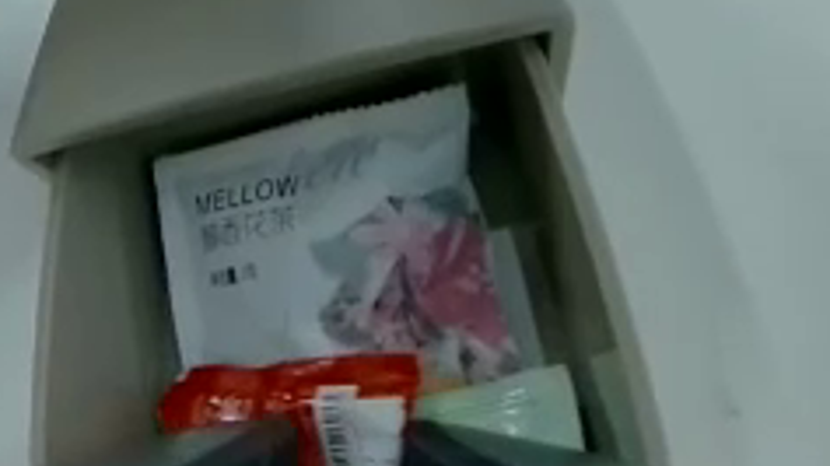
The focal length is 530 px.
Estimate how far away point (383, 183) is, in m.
0.113
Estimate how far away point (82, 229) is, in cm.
11.0
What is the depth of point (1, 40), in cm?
25.6
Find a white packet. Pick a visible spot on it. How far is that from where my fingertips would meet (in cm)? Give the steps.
Where the fingertips would meet: pixel (327, 408), depth ≈ 10.7 cm
White packet: pixel (323, 261), depth ≈ 11.1 cm
Ahead = object depth - fingertip depth = 11.1 - 10.7 = 0.4 cm
Right of the fingertips ≈ -0.1 cm
Down from the fingertips ≈ -3.1 cm
Straight-line distance = √(ahead² + right² + down²) = √(0.4² + (-0.1)² + (-3.1)²) = 3.1 cm
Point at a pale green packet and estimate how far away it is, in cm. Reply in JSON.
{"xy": [516, 408], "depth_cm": 10.3}
